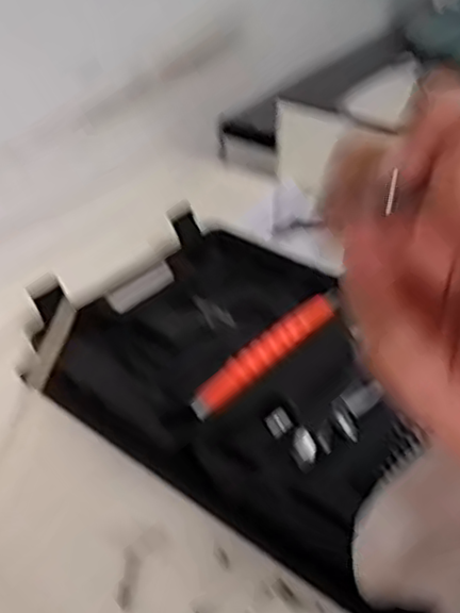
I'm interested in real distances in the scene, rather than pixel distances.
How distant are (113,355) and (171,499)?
123 mm

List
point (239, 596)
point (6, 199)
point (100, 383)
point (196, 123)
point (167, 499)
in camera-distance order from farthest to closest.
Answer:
point (196, 123) > point (6, 199) > point (100, 383) > point (167, 499) > point (239, 596)

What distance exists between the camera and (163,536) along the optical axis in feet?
1.452

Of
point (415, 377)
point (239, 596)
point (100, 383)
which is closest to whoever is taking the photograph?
point (415, 377)

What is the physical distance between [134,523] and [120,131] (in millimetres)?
459

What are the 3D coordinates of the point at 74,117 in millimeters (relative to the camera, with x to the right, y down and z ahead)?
(-160, -194, 748)

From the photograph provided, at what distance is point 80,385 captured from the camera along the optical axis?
1.699 ft

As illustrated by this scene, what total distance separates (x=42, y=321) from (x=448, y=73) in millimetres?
726

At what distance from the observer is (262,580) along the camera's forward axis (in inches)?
16.46

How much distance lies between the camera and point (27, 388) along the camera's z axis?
55.3 cm

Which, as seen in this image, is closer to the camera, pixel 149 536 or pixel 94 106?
pixel 149 536

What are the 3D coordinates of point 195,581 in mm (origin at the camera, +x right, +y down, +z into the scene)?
(-20, 156, 420)

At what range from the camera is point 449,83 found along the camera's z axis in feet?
3.331

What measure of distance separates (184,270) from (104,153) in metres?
0.217

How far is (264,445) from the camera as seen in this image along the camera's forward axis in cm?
46.1

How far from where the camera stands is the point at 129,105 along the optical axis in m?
0.791

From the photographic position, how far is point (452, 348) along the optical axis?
0.697ft

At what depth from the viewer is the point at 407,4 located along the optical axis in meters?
1.080

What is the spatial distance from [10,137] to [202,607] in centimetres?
50.9

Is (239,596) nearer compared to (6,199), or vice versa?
(239,596)

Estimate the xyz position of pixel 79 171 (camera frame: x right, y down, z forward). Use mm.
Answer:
(-155, -138, 750)

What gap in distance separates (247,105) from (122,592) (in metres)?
0.677

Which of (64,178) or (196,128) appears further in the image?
(196,128)
